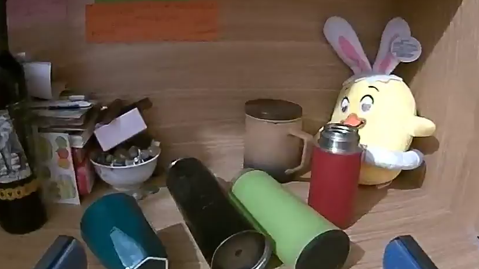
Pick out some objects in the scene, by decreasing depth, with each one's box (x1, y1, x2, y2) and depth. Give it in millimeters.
brown mug: [244, 99, 313, 183], 528 mm
yellow chick plush toy: [324, 17, 435, 185], 501 mm
white bowl: [91, 155, 159, 191], 487 mm
red thermos bottle: [307, 123, 364, 229], 399 mm

